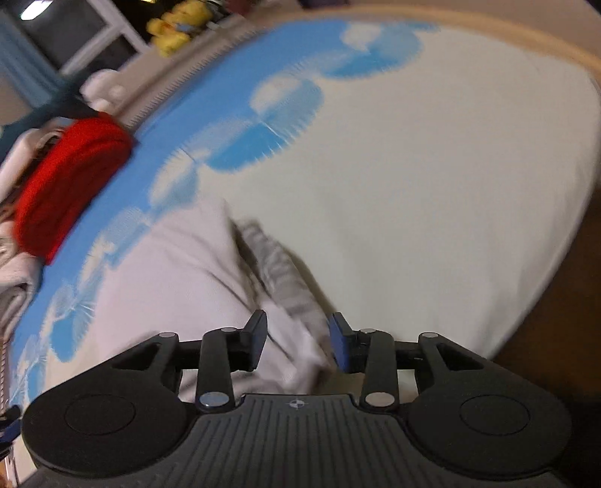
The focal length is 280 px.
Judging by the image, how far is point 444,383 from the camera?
59 millimetres

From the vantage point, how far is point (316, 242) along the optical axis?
28.2 centimetres

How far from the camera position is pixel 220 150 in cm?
48.5

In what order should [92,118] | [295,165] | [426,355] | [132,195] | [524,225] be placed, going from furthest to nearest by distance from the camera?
[92,118]
[132,195]
[295,165]
[524,225]
[426,355]

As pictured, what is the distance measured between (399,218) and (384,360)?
0.201 metres

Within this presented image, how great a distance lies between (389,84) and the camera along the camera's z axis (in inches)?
14.65

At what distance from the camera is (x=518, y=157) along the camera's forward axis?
8.59 inches

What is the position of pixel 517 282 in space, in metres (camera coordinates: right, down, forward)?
(0.174, 0.023, 0.175)

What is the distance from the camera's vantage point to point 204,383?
0.206 feet

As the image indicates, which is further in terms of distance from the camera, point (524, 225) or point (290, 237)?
point (290, 237)

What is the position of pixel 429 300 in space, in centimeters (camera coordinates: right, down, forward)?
(10.3, 3.8, 20.5)

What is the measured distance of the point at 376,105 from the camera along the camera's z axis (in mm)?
356

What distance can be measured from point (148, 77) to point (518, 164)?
1421 mm

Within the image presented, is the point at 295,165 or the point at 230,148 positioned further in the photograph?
the point at 230,148

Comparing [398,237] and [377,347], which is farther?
[398,237]

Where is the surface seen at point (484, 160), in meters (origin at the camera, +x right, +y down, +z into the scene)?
(0.194, -0.098, 0.237)

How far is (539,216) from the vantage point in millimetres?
185

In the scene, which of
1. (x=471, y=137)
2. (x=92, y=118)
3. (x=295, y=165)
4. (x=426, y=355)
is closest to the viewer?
(x=426, y=355)

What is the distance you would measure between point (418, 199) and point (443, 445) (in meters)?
0.248

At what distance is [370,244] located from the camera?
254 millimetres

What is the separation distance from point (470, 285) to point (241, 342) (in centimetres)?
18.6

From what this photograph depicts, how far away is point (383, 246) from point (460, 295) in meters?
0.083

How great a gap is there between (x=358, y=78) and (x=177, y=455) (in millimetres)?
527
